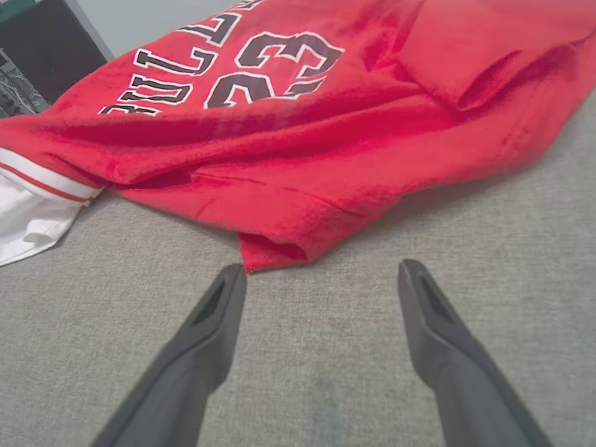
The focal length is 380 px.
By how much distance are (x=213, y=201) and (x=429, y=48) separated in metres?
0.13

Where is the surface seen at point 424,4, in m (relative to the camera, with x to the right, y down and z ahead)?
(0.071, -0.123, 0.215)

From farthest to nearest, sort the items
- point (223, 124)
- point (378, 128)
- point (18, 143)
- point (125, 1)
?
point (125, 1) > point (18, 143) > point (223, 124) > point (378, 128)

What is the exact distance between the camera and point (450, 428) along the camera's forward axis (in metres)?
0.07

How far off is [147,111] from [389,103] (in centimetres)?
15.3

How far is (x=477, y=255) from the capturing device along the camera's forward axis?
0.447 ft

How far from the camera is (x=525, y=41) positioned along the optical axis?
0.18 meters

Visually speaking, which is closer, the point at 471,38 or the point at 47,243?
the point at 471,38

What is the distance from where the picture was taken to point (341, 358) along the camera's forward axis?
0.13 metres

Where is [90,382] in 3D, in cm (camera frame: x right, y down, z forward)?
(-9.5, 7.3, 17.5)

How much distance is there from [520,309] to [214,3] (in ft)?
2.50

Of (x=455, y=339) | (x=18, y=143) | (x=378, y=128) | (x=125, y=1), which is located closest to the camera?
(x=455, y=339)

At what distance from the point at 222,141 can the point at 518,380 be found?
176 millimetres

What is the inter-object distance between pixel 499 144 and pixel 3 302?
0.29m

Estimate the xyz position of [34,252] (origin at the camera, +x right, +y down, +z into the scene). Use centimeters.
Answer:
(-17.4, 1.9, 25.8)

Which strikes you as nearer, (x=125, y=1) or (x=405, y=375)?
(x=405, y=375)

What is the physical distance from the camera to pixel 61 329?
20.4cm

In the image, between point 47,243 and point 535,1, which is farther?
point 47,243

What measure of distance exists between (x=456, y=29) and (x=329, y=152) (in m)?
0.09

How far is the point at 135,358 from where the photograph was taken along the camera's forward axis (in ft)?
0.56

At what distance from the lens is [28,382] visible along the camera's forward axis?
192 millimetres

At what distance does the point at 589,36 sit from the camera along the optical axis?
19.4cm

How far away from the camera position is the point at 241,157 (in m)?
0.21
